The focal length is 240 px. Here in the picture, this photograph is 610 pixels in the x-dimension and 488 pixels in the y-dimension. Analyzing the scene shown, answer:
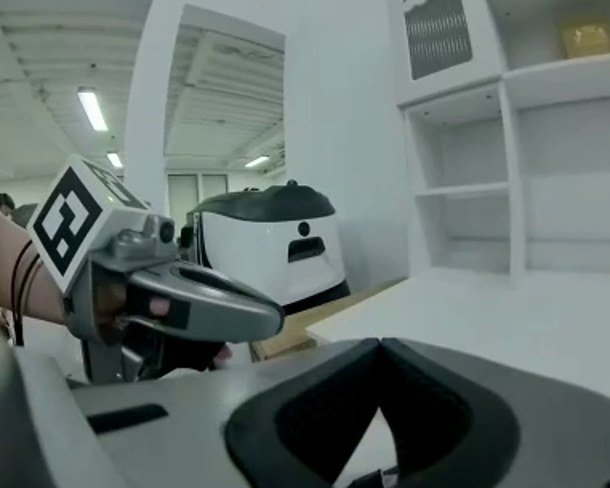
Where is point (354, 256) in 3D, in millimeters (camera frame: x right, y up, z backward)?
(236, -64, -1153)

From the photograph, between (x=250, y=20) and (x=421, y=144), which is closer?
(x=421, y=144)

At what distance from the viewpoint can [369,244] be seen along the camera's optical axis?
1.06 m

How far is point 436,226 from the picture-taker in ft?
2.13

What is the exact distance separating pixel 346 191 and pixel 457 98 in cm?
72.0

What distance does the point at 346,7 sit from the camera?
933 mm

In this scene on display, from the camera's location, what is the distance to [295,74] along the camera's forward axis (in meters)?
1.39

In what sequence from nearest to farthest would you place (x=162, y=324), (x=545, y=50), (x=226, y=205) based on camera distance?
(x=162, y=324) < (x=545, y=50) < (x=226, y=205)

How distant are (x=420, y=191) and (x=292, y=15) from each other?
5.869 feet

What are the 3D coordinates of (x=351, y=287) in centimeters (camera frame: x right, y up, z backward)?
(22.8, -22.1, -120.5)

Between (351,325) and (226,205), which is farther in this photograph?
(226,205)

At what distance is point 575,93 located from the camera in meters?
0.27

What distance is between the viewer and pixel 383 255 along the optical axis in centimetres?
99.2

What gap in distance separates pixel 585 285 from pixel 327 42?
1.55 m

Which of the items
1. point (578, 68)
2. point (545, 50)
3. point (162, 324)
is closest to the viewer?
point (162, 324)

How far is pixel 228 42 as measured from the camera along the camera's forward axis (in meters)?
1.74

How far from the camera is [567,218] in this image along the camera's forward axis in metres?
0.39

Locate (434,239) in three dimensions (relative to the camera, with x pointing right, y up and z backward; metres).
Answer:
(0.380, 0.011, -0.644)

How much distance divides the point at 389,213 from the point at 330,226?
0.811 ft

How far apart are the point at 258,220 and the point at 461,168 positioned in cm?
67.1

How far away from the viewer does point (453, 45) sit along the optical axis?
0.39 metres

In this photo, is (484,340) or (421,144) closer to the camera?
(484,340)

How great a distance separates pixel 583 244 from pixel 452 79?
0.55 meters
